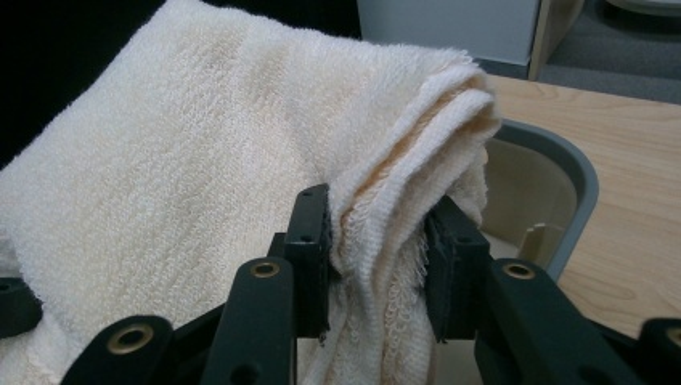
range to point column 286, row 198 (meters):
0.10
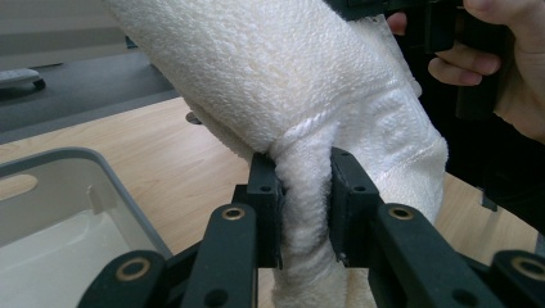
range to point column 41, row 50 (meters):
1.12
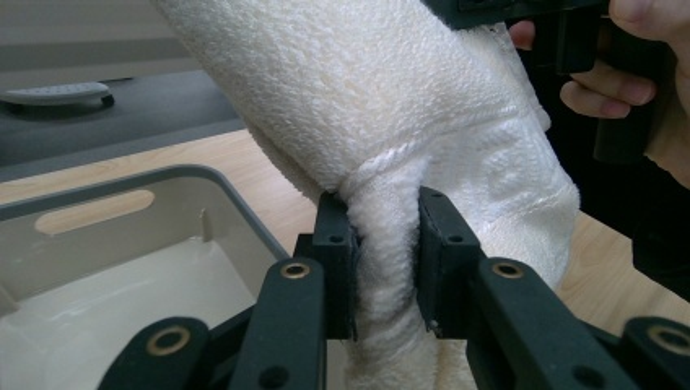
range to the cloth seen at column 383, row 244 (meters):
0.09
